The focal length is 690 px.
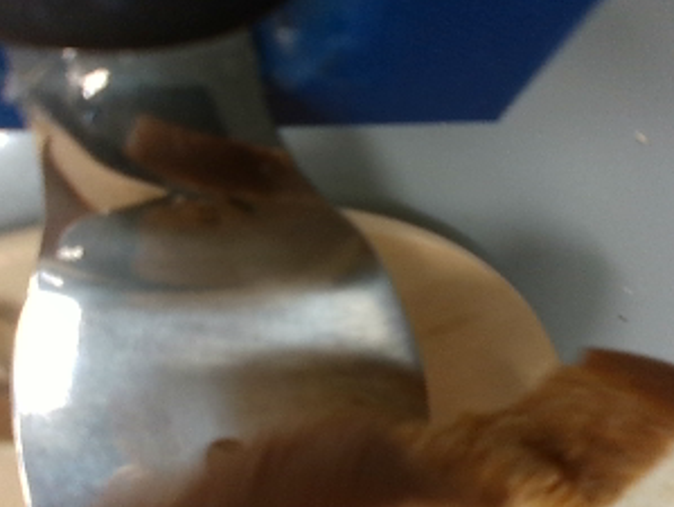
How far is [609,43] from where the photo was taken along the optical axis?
133 mm

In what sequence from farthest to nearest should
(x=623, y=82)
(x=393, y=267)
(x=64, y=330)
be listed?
(x=623, y=82) → (x=393, y=267) → (x=64, y=330)

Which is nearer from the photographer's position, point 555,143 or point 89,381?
point 89,381

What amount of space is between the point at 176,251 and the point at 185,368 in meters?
0.014

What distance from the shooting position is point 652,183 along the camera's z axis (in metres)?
0.145

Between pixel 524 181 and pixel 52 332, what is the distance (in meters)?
0.094

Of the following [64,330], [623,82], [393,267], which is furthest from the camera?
[623,82]

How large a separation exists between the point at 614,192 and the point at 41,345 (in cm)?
11.4

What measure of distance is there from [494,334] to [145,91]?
0.251ft

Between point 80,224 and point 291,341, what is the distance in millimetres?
28

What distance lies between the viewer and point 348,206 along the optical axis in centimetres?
12.9

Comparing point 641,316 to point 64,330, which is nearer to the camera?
point 64,330

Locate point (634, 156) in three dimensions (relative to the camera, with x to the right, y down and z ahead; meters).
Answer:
(0.061, -0.020, 0.142)

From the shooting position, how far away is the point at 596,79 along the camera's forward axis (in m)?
0.134

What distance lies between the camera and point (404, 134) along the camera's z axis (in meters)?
0.128

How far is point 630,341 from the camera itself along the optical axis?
0.516 feet

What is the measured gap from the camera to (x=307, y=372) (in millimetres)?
83

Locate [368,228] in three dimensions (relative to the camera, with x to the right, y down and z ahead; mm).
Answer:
(5, -4, 113)

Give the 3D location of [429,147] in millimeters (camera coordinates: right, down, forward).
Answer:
(17, -20, 130)

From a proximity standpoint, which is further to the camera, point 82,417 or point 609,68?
point 609,68

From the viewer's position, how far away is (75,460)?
0.079 metres

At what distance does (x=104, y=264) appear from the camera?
0.078m

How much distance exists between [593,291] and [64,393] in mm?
113
